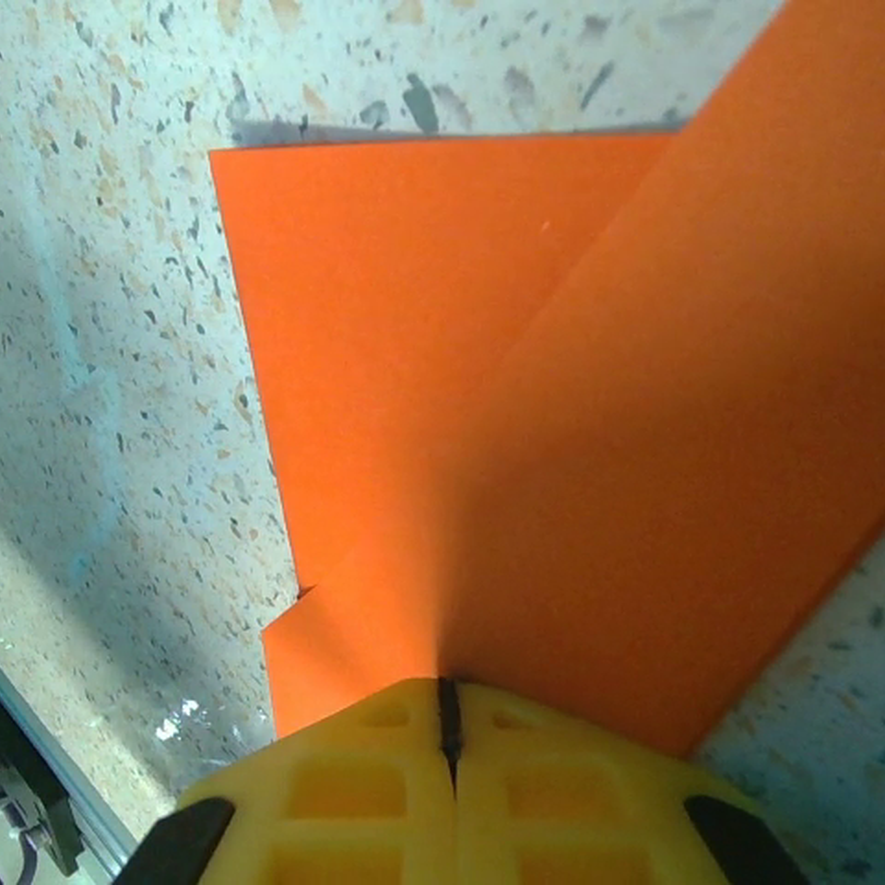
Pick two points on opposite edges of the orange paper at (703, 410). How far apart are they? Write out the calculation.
True size ≈ 3.2 cm
Edges: (558, 278), (860, 554)
Size in the image = √((860 - 558)² + (554 - 278)²) = 409 px
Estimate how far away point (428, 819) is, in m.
0.060
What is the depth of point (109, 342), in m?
0.122
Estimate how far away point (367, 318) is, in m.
0.078
